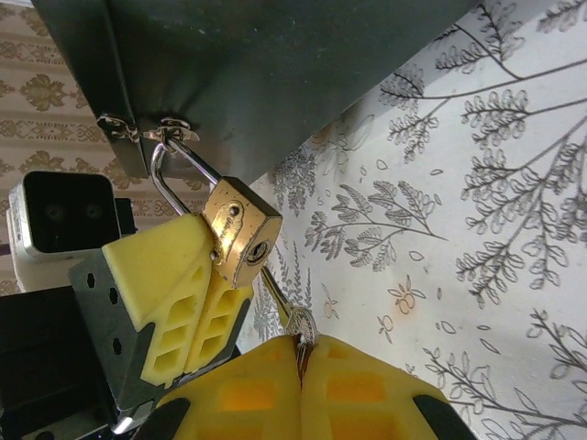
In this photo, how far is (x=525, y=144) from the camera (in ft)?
0.258

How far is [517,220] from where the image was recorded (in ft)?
0.265

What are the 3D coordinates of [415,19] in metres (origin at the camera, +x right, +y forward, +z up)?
(0.029, 0.085, 0.048)

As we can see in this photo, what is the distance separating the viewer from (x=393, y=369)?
0.072 metres

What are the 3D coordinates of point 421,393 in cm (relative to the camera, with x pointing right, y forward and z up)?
(2.2, 6.3, -3.1)

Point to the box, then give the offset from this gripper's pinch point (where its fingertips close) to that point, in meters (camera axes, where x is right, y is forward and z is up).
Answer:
(275,64), offset (-0.007, 0.007, 0.079)

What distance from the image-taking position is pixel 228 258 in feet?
0.391

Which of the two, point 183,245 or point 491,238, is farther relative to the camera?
point 183,245

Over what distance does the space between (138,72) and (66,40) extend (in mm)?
20

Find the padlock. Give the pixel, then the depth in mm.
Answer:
(240, 227), 116 mm

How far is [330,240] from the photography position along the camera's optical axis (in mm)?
174

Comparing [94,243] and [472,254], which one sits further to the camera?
[94,243]

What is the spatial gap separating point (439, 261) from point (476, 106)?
4.4 centimetres

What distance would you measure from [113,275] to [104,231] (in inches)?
3.03

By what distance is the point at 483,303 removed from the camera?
0.295 ft

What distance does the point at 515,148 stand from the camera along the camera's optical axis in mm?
81

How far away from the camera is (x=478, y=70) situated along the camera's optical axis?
0.090 metres

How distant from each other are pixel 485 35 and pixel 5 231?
0.770m

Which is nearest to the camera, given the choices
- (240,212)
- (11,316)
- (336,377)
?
(336,377)

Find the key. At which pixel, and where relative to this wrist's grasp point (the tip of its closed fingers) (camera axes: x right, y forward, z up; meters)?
[298, 325], offset (-0.001, -0.002, 0.009)
